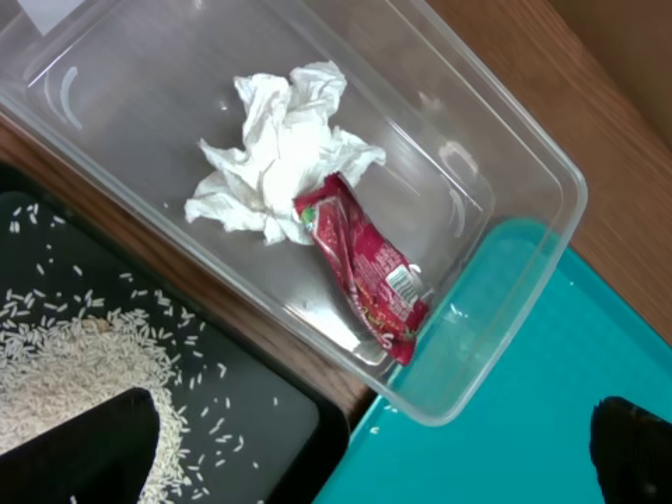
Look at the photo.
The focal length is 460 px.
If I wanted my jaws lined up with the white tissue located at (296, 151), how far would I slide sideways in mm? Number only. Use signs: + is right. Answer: -49
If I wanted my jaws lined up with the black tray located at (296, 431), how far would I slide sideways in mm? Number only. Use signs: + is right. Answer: -56
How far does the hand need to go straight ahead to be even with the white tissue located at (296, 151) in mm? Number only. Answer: 203
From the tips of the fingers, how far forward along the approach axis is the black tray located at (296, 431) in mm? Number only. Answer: 159
